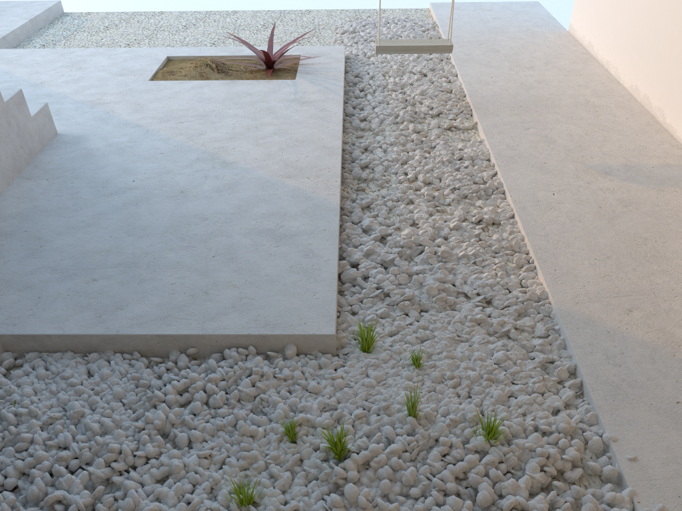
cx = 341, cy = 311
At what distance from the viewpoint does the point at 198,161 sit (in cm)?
309

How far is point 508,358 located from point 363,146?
1808mm

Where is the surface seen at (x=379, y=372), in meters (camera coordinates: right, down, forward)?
(0.13, 0.21, 2.00)

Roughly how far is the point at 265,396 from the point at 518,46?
13.3ft

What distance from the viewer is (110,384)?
1983mm

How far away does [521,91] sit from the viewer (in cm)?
397

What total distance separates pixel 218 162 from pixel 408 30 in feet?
9.65

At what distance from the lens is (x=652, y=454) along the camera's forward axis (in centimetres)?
172

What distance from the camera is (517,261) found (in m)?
2.49

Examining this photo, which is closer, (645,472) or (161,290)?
(645,472)

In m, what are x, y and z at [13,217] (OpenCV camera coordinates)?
(-1.49, -0.43, 2.68)

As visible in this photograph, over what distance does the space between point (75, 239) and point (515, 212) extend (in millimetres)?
1989

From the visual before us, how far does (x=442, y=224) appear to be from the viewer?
2748 mm

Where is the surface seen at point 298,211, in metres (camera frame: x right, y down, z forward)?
(-0.20, -0.45, 2.68)

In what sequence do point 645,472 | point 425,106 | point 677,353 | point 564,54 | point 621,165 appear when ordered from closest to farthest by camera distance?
point 645,472, point 677,353, point 621,165, point 425,106, point 564,54

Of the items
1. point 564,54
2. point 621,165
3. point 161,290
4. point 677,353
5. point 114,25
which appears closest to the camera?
point 677,353

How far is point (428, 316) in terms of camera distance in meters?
2.22

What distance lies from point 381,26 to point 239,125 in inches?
103

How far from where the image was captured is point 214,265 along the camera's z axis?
237cm

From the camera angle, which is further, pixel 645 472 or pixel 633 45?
pixel 633 45

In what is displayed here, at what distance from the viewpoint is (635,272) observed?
2.40 metres

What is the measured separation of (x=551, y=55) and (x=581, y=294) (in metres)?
3.03

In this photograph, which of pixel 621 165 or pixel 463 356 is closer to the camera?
pixel 463 356
